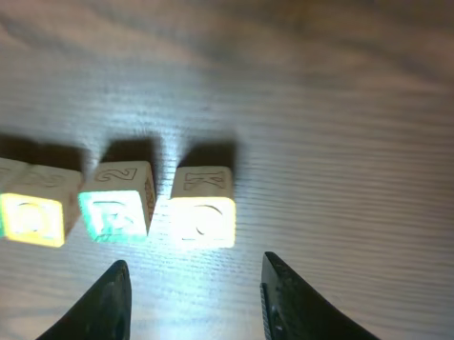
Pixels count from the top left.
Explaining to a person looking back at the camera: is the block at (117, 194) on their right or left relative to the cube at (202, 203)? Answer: right
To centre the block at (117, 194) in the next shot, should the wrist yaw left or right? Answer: left
